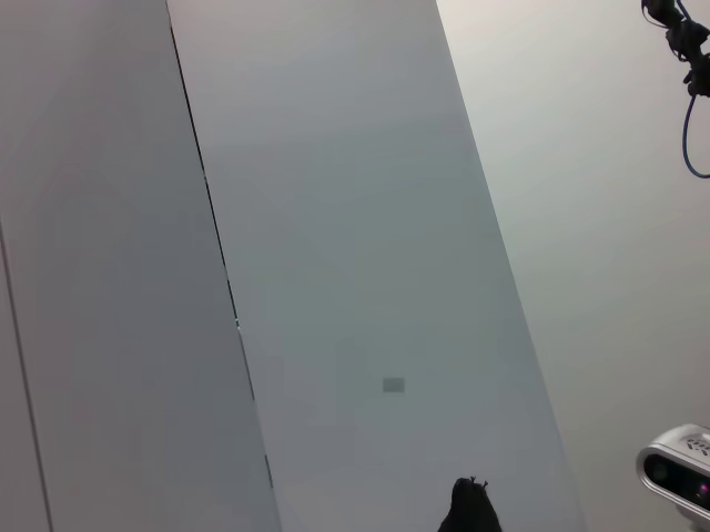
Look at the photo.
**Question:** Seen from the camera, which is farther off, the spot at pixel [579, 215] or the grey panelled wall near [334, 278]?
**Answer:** spot at pixel [579, 215]

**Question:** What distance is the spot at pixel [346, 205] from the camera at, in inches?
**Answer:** 38.1

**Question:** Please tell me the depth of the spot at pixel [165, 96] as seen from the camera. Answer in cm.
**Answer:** 94.4

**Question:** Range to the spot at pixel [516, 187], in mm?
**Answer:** 2190

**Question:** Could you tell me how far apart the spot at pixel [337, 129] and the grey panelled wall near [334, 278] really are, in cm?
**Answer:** 21.9

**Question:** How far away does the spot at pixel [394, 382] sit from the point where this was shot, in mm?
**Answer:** 934

